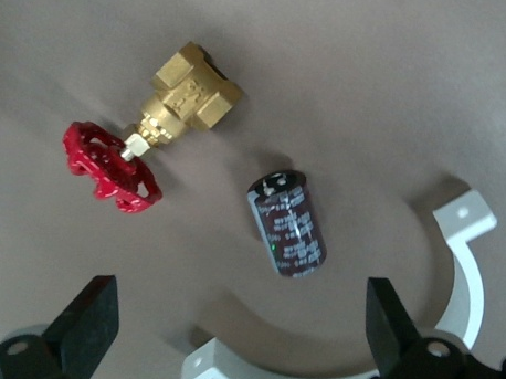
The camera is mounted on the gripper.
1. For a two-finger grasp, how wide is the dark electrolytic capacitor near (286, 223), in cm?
About 2.8 centimeters across.
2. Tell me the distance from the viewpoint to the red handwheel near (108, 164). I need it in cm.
18.6 centimeters from the camera.
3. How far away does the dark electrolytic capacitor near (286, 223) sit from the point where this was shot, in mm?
Roughly 203 millimeters.
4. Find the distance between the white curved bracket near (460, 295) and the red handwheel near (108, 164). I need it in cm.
roughly 19.6 centimeters
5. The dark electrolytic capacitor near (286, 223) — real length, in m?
Somewhere around 0.053 meters.
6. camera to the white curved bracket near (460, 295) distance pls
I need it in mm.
It's 233 millimeters away.
